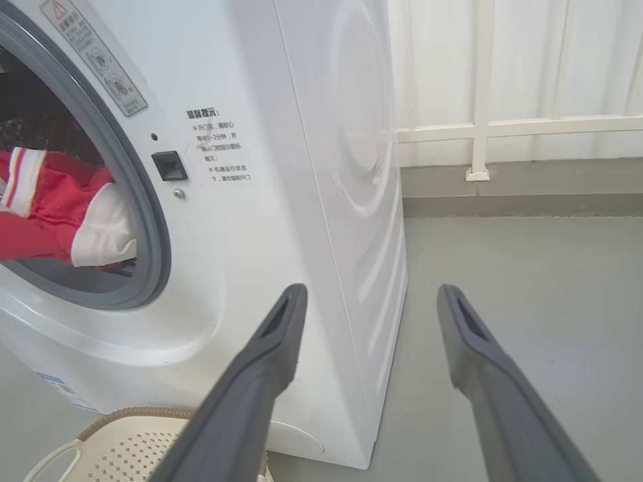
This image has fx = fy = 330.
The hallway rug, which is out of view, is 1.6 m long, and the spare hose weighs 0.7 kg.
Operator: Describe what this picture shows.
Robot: A robot gripper is near a white front-loading washing machine with red and white clothing hanging out of it, a light-coloured basket below, and a white railing behind.
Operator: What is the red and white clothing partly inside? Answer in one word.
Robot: Washer
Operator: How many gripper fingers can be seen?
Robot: Two gripper fingers can be seen.
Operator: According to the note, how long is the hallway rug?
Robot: 1.6 m long
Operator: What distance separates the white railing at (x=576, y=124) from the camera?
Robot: 0.767 m
